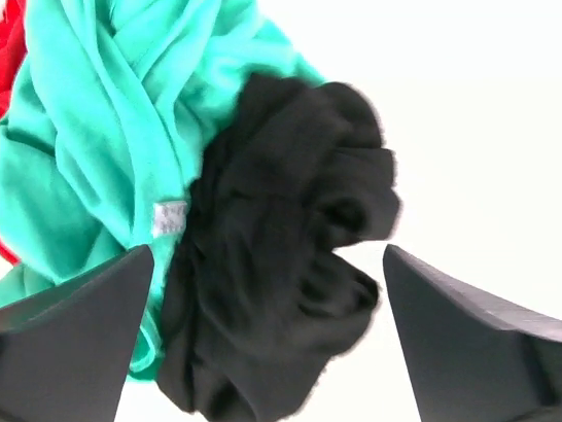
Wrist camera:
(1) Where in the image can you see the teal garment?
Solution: [94, 119]
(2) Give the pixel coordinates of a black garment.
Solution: [279, 293]
